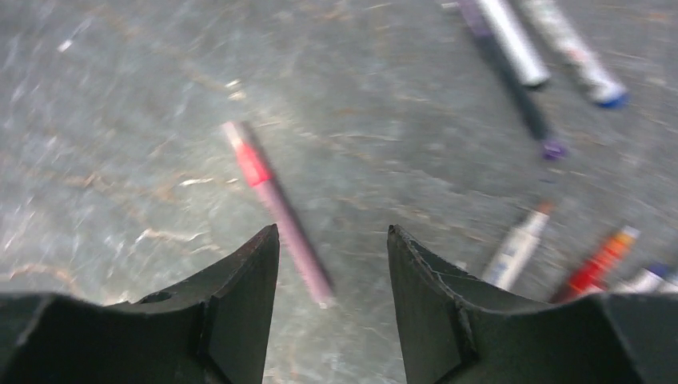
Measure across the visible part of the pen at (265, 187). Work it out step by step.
Physical size ~ 12.3 cm
Edge pixels: (229, 122), (331, 304)
Size in pixels = sqrt((331 - 229)**2 + (304 - 122)**2) = 209 px
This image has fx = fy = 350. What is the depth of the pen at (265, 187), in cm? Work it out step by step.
Depth = focal length * physical size / size in pixels = 350 * 12.3 / 209 = 20.6 cm
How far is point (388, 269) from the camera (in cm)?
20.2
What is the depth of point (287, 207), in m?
0.203
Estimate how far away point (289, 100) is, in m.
0.199
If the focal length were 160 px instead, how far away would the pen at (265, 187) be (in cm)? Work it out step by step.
Depth = focal length * physical size / size in pixels = 160 * 12.3 / 209 = 9.4 cm
